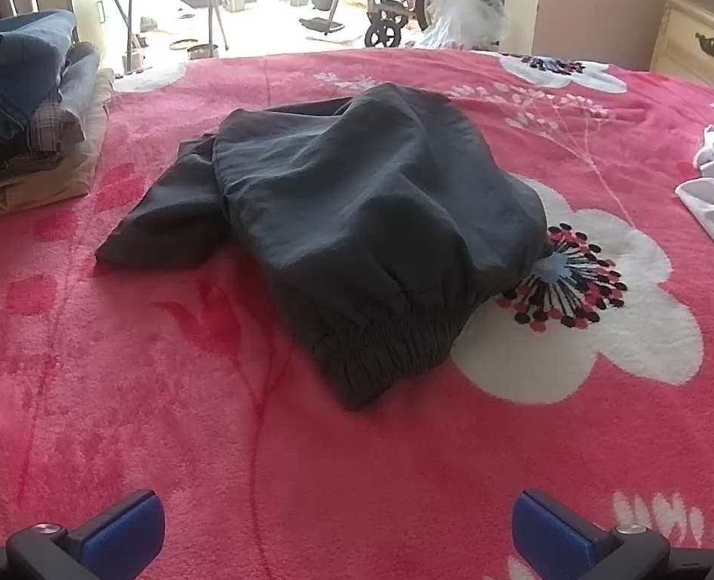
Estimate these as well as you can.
Operator: Is it more than 30 cm from the camera to the point at (222, 102)? (Y/N)
Robot: Y
Operator: The point at (600, 73) vs the point at (605, 105), which is nearer the lens? Use a full sentence.
Robot: Weighing the point at (600, 73) against the point at (605, 105) for camera distance, the nearer is the point at (605, 105).
Operator: Estimate the distance from the camera to the point at (107, 164). Use a full sentence.
Robot: The point at (107, 164) is at a depth of 49.0 cm.
